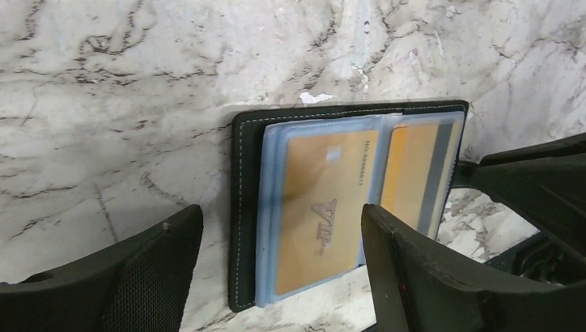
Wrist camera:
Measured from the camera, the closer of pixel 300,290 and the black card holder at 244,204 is the black card holder at 244,204.
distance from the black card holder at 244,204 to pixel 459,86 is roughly 15.4 cm
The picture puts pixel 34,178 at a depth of 11.7 cm.
